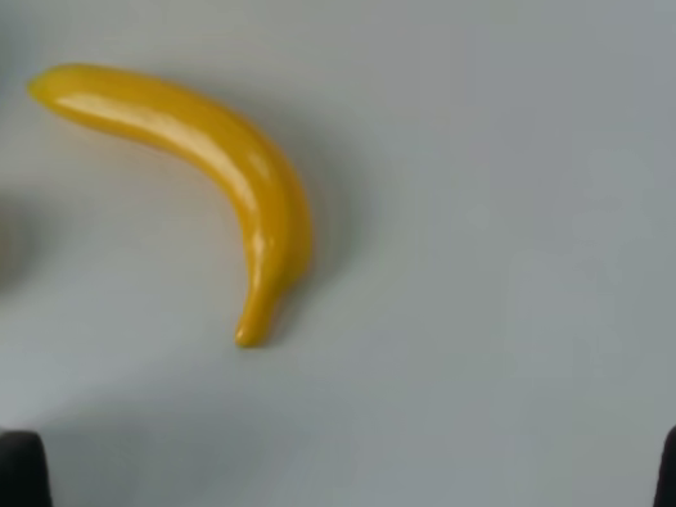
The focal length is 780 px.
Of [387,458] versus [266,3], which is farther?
[266,3]

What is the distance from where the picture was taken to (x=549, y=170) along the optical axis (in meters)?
0.41

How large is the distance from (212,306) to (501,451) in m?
0.16

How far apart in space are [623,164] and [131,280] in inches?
10.38

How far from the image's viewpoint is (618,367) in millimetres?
380

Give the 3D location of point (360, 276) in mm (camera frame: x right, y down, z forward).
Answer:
(12, 12, 402)

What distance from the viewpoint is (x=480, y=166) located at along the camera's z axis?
41.7 centimetres

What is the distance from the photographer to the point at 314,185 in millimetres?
420

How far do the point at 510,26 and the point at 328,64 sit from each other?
0.10 metres

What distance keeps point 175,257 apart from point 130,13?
156 millimetres

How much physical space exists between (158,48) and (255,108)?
0.231ft

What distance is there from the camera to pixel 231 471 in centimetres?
37.6

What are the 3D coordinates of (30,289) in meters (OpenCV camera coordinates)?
(-0.162, 0.019, 0.413)

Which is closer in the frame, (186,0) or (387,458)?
(387,458)

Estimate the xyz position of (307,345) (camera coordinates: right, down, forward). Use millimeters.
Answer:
(-15, 47, 393)

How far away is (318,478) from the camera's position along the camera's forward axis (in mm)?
372

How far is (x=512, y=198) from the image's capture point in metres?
0.41

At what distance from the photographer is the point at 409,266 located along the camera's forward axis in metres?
0.40

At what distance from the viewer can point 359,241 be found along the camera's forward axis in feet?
1.34

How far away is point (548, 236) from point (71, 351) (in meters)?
0.25

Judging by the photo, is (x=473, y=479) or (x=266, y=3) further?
(x=266, y=3)
